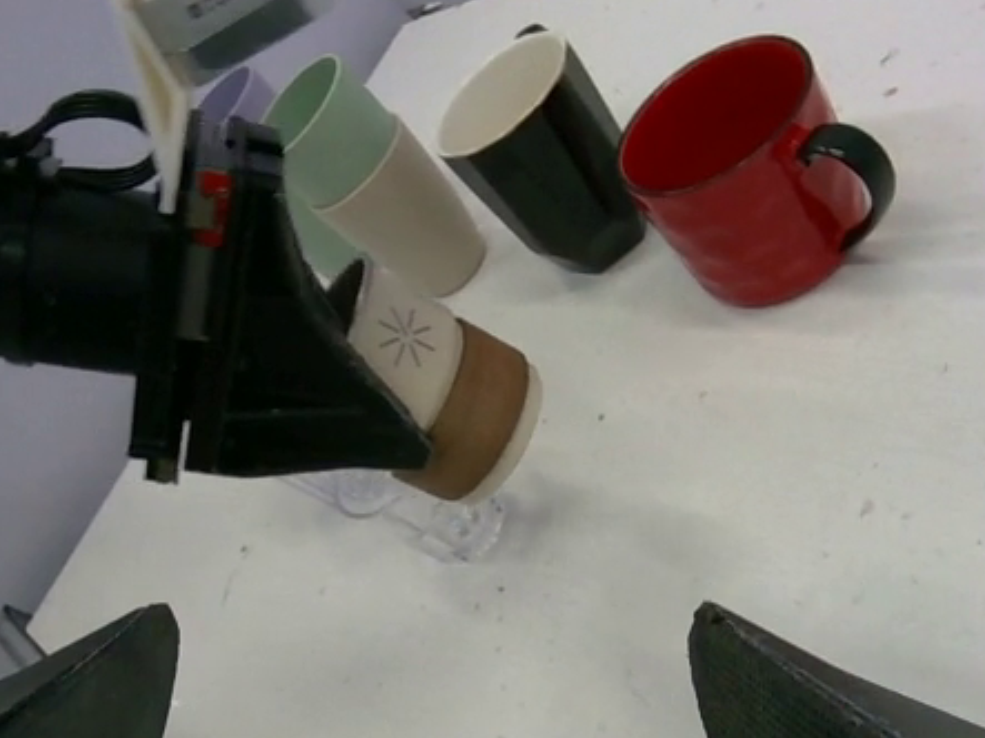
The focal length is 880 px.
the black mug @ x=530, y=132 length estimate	0.126 m
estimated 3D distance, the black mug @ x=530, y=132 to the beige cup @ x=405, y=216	0.129 m
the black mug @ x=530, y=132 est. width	0.075 m
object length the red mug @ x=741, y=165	0.115 m
